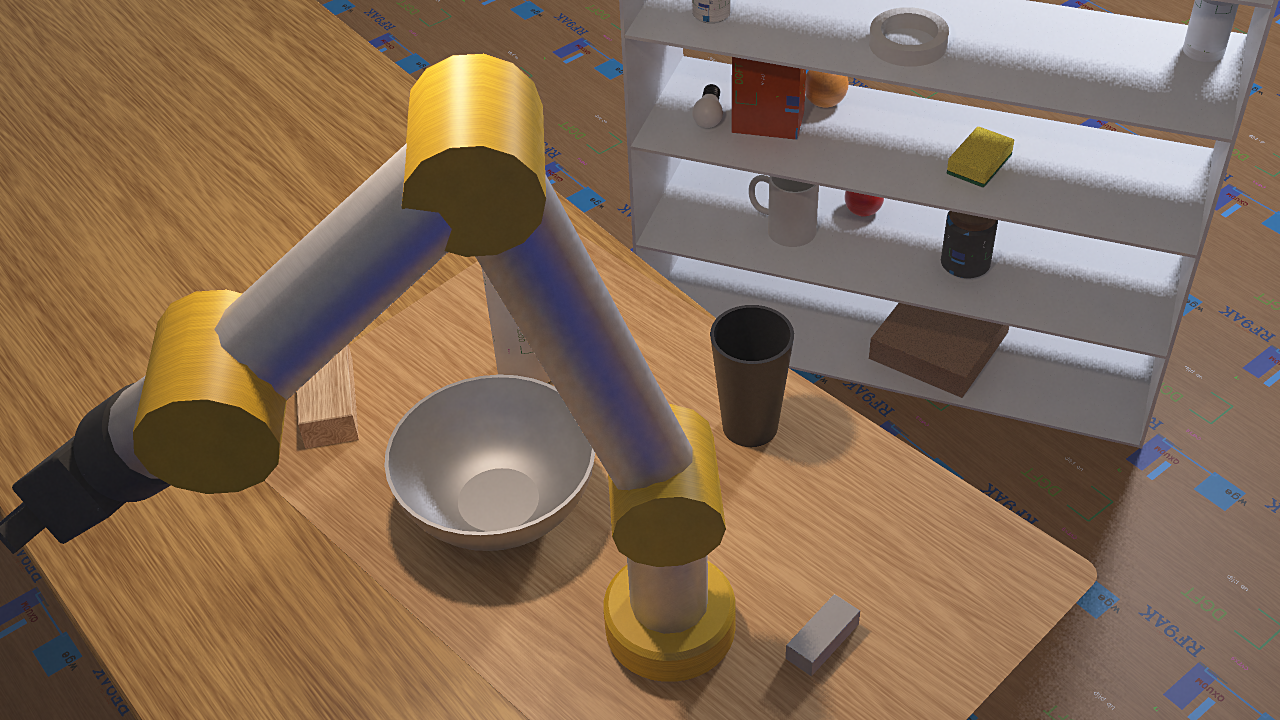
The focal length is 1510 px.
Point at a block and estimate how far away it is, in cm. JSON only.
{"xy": [822, 634], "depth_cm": 108.7}
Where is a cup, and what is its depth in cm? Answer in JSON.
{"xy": [751, 381], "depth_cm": 116.9}
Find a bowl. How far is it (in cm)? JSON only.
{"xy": [489, 462], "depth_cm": 122.9}
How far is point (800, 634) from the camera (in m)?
1.087
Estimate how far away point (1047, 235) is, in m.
2.326
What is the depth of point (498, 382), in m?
1.219
